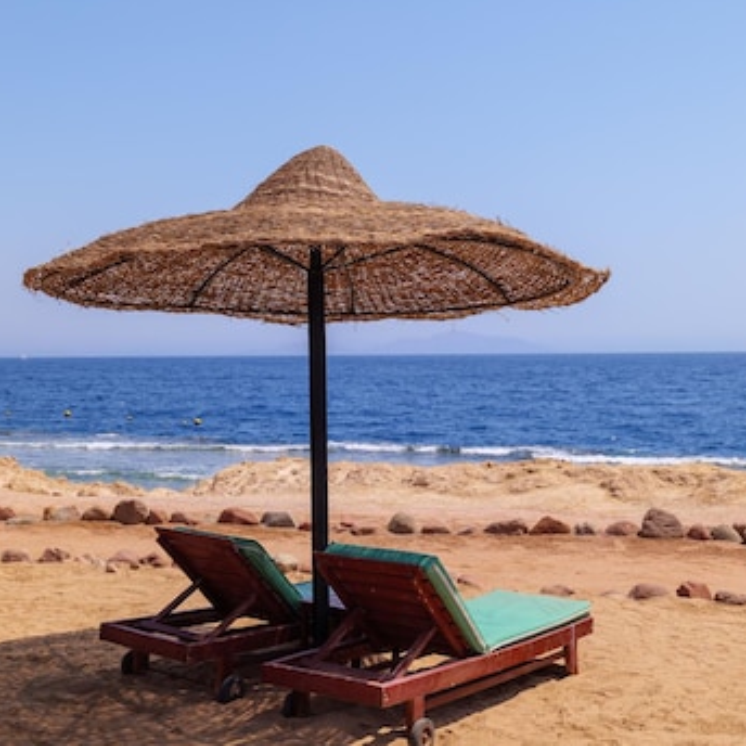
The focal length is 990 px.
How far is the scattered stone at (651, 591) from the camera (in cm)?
799.6
